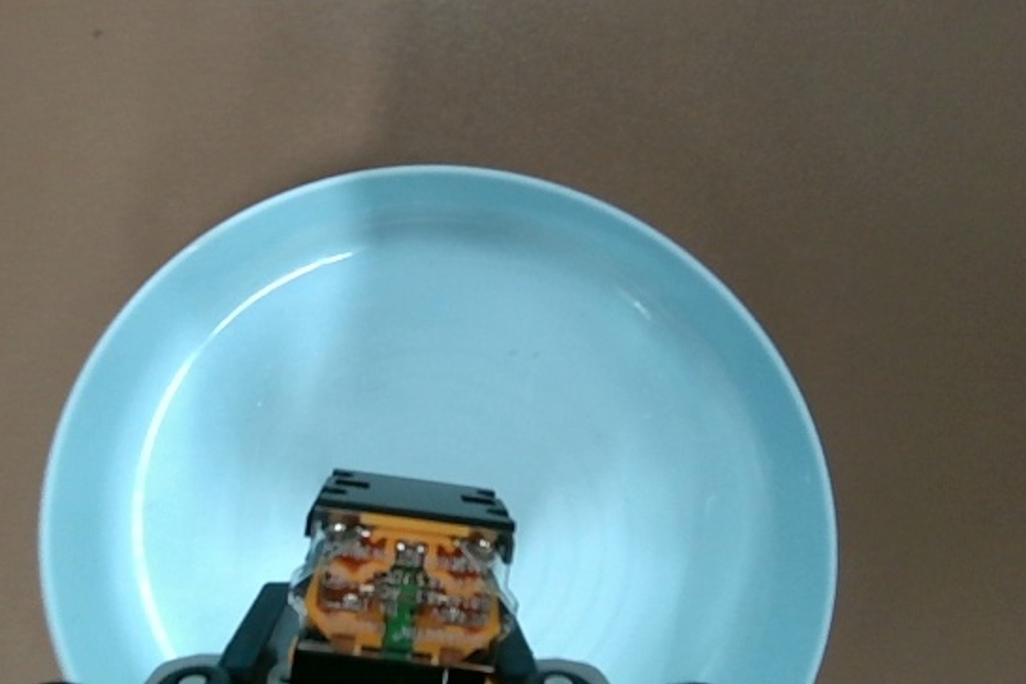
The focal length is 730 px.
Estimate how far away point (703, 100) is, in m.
0.175
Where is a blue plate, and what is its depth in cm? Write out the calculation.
Pixel: (467, 326)
Edges: (58, 426), (822, 458)
Apparent span = sqrt((822 - 58)^2 + (458 - 426)^2) = 765 px
Real span: about 17.7 cm
Distance = focal length * real span / apparent span = 730 * 17.7 / 765 = 16.9 cm
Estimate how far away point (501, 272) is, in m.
0.172
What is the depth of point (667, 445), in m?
0.178
